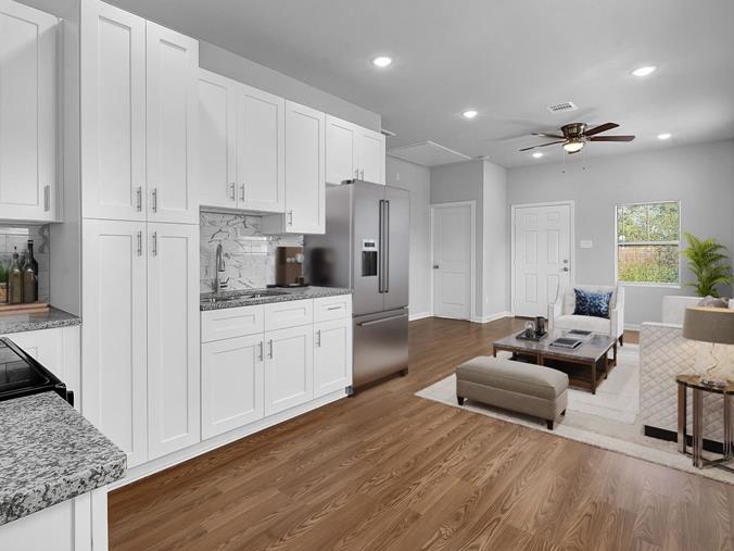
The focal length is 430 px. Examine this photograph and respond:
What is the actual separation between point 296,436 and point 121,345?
1.31m

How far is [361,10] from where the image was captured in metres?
2.92

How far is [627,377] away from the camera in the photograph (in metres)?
4.48

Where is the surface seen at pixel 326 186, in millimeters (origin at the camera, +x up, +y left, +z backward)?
(807, 386, -3867)

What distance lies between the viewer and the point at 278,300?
9.85 ft

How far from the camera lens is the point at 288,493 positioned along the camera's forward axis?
2.25m

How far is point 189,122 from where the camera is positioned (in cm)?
243

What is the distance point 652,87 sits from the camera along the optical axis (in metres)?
4.48

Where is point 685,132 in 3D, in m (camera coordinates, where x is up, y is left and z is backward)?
(1.93, -4.22, -6.14)

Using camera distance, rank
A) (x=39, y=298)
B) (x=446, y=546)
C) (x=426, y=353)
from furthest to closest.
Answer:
(x=426, y=353) → (x=39, y=298) → (x=446, y=546)

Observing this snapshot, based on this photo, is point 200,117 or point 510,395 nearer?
point 200,117

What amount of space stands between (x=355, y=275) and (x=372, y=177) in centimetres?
116

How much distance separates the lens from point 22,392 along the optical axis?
0.87 meters

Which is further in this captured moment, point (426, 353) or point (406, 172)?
point (406, 172)

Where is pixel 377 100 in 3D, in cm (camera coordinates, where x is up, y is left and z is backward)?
(190, -9, -467)

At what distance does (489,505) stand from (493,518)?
0.11 meters

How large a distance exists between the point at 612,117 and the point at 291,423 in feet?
16.8

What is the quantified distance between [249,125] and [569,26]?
2.46 metres

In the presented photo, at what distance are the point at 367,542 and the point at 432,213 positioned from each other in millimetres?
6743

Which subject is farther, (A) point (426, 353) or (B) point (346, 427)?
(A) point (426, 353)

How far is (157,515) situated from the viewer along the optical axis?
2024 mm

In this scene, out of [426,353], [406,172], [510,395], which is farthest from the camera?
[406,172]

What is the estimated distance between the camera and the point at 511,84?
14.2ft
